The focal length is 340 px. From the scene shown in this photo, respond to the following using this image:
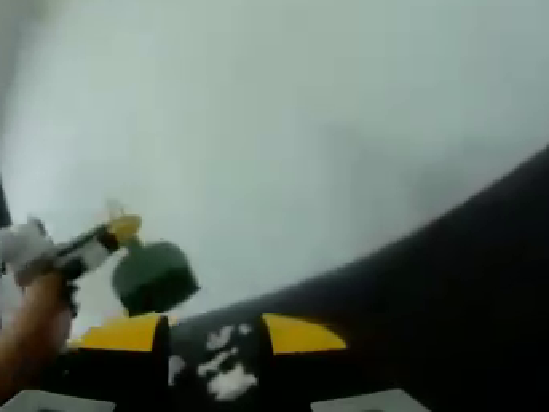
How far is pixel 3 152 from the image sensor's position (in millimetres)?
1657

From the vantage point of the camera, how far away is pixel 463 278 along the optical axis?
268mm

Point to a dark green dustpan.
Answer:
[155, 277]

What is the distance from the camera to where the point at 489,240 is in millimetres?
308

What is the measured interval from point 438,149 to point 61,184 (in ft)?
4.624

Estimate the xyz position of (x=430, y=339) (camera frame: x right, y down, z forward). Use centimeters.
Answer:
(11.3, 9.6, 20.9)

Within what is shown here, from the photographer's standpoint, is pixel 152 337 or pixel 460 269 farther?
pixel 460 269

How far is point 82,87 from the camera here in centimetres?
103.2

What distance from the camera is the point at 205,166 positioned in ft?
2.715

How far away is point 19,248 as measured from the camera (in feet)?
1.040

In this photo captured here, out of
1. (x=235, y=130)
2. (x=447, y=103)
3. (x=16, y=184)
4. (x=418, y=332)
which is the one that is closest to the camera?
(x=418, y=332)

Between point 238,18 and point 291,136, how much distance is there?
297 millimetres

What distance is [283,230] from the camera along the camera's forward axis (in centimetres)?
75.8

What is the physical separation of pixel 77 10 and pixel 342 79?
3.456 ft

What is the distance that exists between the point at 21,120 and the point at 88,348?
6.276 ft

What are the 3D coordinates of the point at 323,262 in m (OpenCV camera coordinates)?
(0.108, 0.123, 0.726)

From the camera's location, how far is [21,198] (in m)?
1.612

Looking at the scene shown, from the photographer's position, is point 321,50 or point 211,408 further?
point 321,50
